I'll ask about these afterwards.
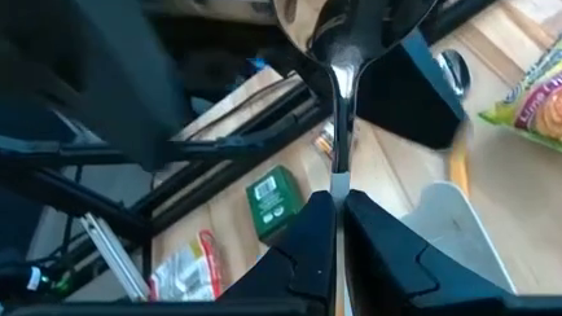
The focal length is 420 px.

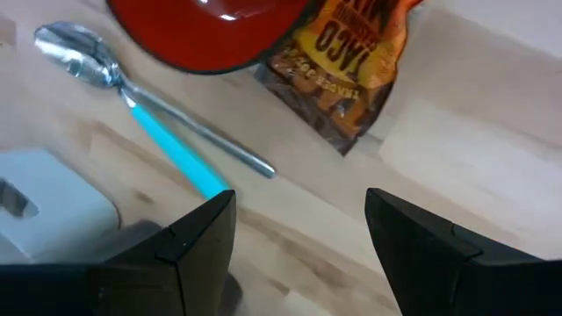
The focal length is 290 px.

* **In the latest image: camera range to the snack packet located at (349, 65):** 159 millimeters.
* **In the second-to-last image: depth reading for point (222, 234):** 566 millimeters.
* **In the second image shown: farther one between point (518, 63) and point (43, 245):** Point (43, 245).
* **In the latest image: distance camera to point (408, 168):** 175 millimeters.
